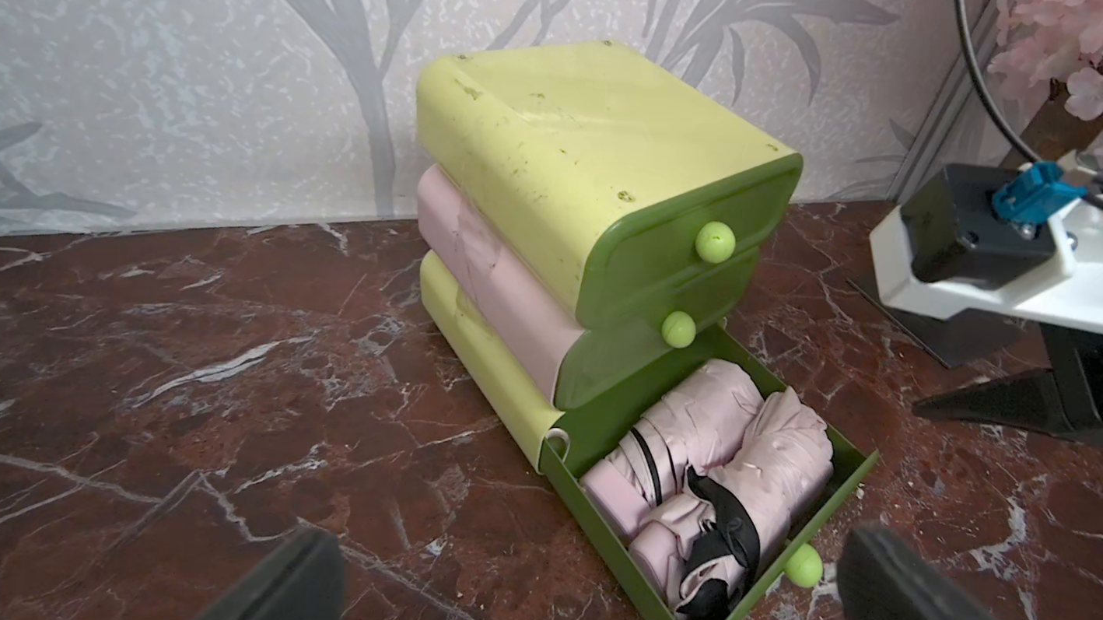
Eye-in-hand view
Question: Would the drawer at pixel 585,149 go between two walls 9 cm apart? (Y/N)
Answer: N

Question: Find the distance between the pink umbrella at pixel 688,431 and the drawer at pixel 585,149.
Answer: It's about 20.7 cm.

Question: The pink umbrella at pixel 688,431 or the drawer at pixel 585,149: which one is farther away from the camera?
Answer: the pink umbrella

